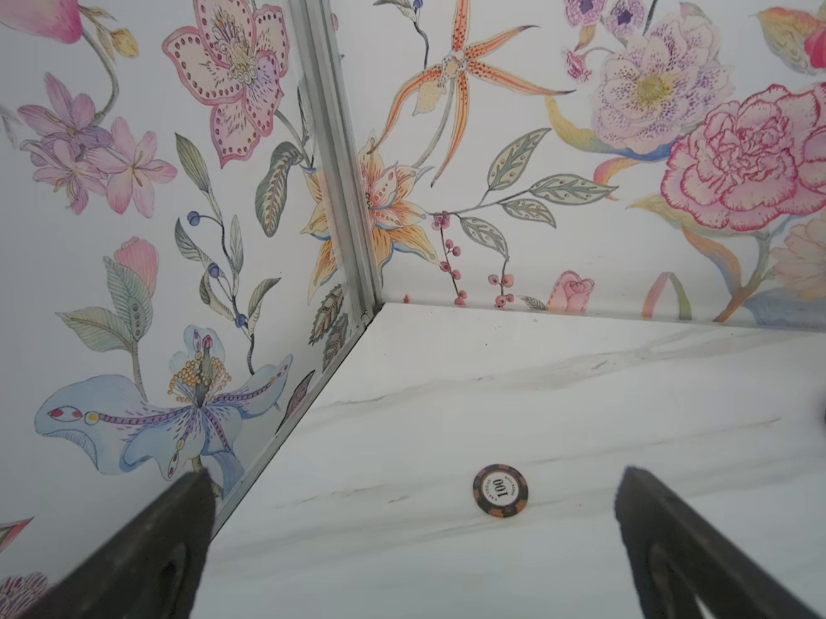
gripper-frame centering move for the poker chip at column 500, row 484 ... right: 2.5 inches, down: 7.8 inches
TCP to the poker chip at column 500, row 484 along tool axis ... 5.9 inches
